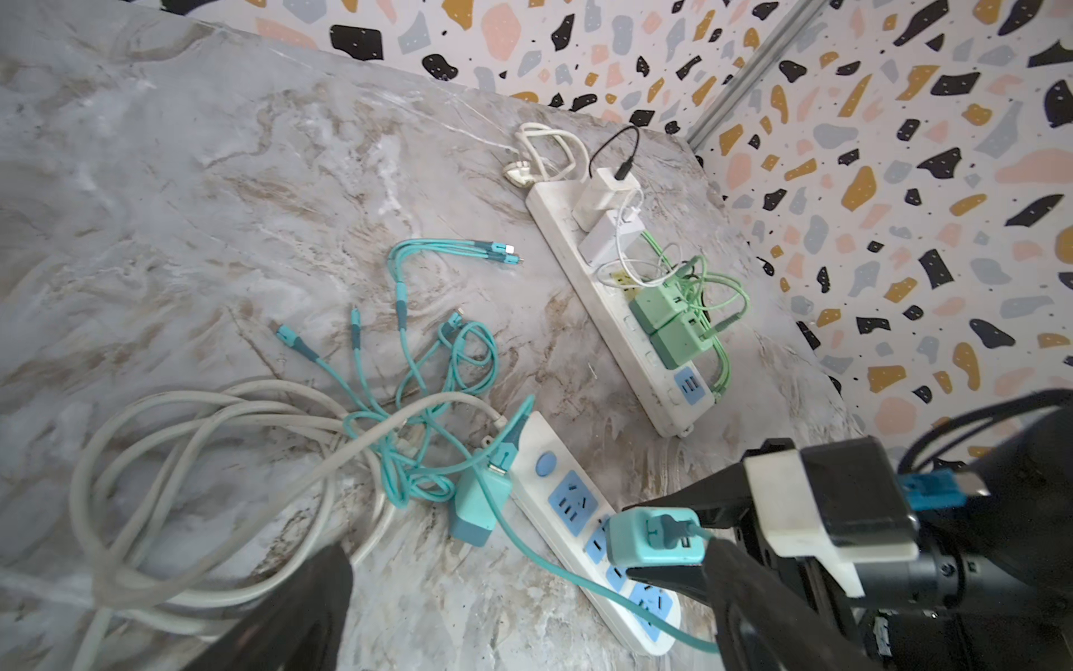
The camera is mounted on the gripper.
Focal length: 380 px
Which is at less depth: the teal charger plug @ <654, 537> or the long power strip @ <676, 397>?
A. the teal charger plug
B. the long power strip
A.
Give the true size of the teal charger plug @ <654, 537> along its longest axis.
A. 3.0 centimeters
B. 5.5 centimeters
B.
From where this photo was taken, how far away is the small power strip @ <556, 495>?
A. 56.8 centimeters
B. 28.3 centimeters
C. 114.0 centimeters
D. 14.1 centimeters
B.
